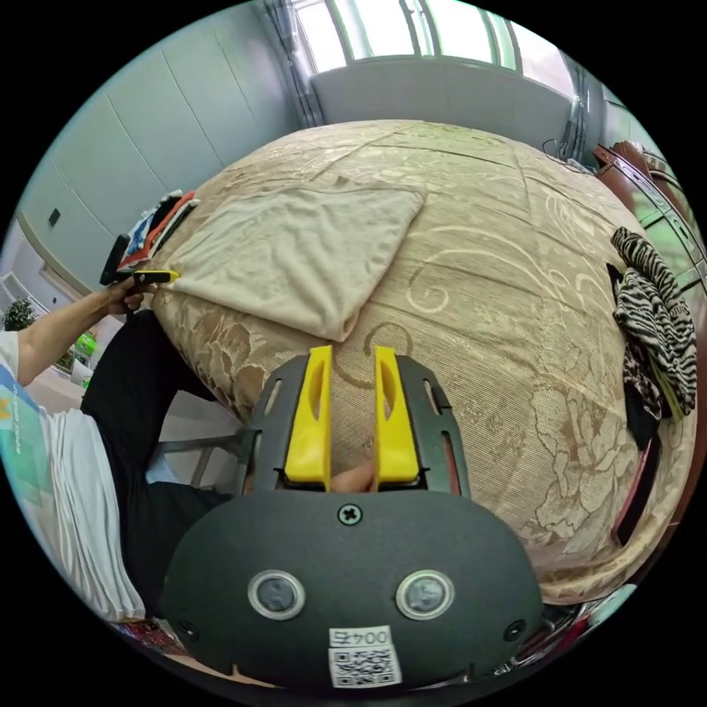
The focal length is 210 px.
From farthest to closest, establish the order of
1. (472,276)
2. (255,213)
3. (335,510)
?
1. (255,213)
2. (472,276)
3. (335,510)

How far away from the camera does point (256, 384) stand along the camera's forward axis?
0.824ft

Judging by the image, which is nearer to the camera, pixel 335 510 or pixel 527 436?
pixel 335 510

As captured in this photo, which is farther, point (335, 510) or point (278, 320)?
point (278, 320)

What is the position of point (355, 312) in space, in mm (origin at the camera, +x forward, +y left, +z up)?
(243, 0, 56)

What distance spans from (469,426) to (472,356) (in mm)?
81

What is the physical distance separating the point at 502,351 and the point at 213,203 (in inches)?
44.41

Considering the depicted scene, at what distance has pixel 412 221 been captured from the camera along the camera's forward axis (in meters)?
0.328

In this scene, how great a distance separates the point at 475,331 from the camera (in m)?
0.228

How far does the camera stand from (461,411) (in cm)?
19.0

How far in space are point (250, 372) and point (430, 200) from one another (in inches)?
18.94

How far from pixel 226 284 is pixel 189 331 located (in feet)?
0.392

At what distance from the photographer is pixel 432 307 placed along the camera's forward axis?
253 millimetres

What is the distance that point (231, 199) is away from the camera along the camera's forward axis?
534mm

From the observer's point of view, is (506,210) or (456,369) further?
(506,210)

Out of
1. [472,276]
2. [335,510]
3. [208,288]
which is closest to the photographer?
[335,510]

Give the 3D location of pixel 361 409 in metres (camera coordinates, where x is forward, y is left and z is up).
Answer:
(0.212, -0.006, -0.054)

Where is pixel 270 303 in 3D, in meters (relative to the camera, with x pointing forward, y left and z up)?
(0.280, 0.124, 0.081)

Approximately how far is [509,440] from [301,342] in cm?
27.1

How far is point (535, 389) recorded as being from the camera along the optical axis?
187 millimetres

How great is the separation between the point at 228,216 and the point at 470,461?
792 mm

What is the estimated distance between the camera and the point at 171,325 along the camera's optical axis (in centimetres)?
36.0

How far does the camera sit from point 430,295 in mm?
262
